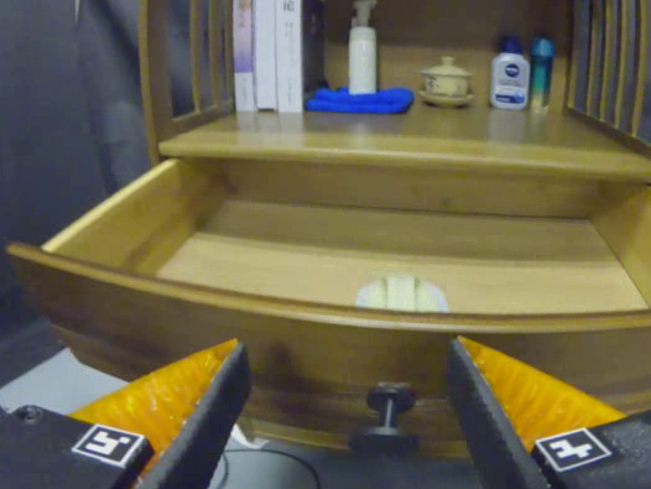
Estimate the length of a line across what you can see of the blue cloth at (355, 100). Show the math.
True size ≈ 14.8 cm
Edges: (308, 100), (412, 100)
Size in the image = 412 − 308 = 104 px
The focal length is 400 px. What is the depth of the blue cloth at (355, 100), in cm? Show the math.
Distance = focal length × true size / size in the image = 400 × 14.8 / 104 = 56.9 cm
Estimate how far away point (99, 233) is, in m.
0.253
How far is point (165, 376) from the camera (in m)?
0.106
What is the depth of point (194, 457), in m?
0.073
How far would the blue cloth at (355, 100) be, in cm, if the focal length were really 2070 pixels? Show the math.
Distance = focal length × true size / size in the image = 2070 × 14.8 / 104 = 294.6 cm
